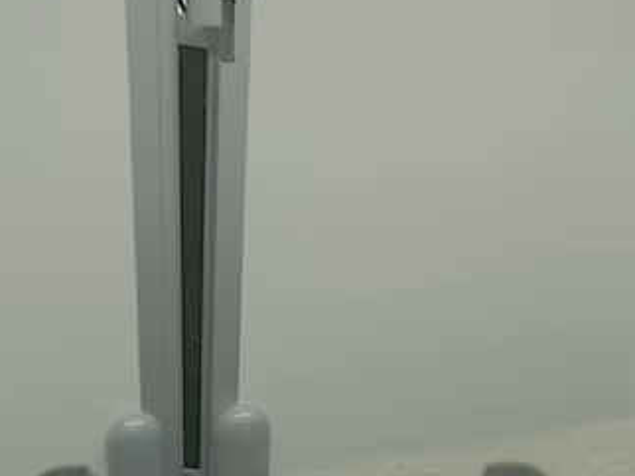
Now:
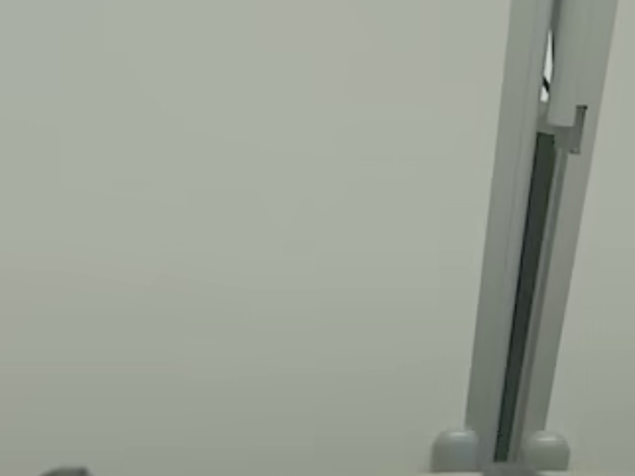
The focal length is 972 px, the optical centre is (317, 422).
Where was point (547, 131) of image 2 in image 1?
[192, 39]
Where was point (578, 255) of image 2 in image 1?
[249, 191]
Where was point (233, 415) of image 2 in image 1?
out of view
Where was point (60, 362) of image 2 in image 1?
out of view
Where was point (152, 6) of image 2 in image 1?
out of view
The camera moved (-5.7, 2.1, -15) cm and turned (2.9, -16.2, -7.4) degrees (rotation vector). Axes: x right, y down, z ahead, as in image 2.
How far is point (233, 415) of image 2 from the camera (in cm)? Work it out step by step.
Match in image 1: out of view, so can't triangulate
Depth: about 81.3 cm
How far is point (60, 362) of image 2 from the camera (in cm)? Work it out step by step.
Match in image 1: out of view, so can't triangulate
Depth: about 78.0 cm
